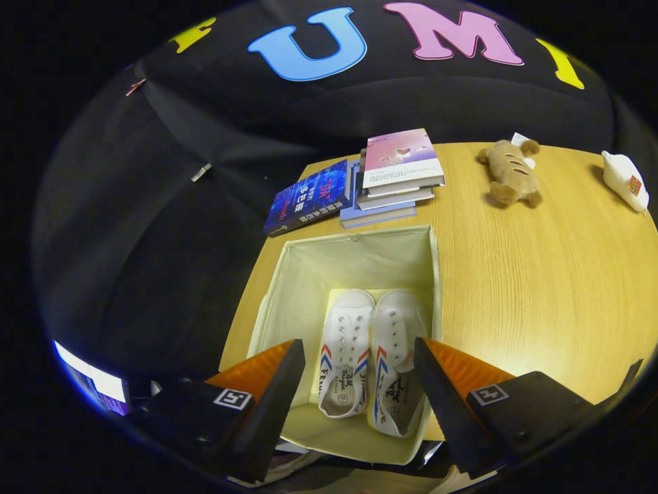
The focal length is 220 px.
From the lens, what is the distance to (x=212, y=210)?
0.839m

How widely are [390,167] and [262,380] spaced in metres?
0.449

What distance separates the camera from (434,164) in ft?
1.212

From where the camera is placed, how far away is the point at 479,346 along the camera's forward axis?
0.801 ft

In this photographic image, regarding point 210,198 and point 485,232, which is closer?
point 485,232

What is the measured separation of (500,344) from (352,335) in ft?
0.738

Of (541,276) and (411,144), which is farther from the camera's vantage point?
(411,144)

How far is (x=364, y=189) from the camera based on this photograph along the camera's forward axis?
449 mm

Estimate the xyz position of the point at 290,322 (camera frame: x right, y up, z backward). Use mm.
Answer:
(-58, -122, -303)

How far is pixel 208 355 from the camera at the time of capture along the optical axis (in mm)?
719

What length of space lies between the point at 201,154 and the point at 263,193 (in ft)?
1.183

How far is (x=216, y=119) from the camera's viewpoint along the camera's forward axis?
0.660 metres

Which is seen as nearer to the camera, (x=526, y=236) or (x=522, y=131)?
(x=526, y=236)

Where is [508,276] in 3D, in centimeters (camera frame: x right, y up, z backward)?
(28.8, -5.2, -27.6)

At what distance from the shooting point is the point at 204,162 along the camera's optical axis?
780 mm

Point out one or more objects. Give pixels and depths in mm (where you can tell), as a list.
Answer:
- blue book (308, 197): 548 mm
- wooden table (553, 274): 225 mm
- lit screen (90, 381)
- brown plush toy (510, 173): 312 mm
- cream fabric storage box (299, 288): 331 mm

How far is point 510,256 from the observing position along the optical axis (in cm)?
29.2

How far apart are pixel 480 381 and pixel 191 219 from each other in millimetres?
957
